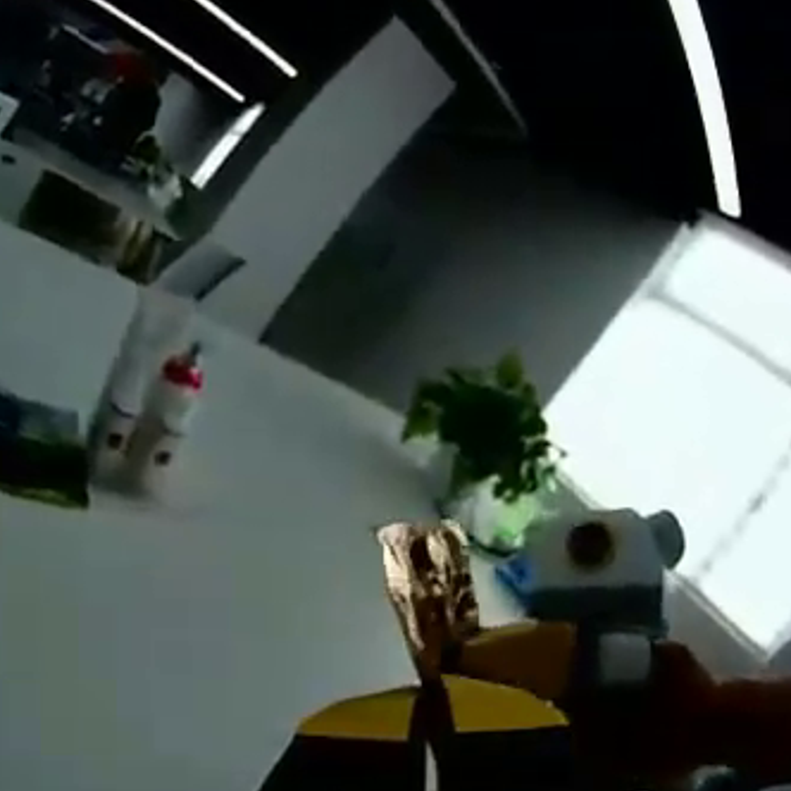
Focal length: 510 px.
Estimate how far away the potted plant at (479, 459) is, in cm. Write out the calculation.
Actual span ≈ 28.2 cm
Edge pixels: (442, 477), (546, 429)
Span in pixels = sqrt((546 - 442)^2 + (477 - 429)^2) = 115 px
Distance from the camera = focal length * actual span / span in pixels = 510 * 28.2 / 115 = 125.1 cm
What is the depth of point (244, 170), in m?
2.449
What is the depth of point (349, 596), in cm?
56.5
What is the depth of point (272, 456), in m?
0.769
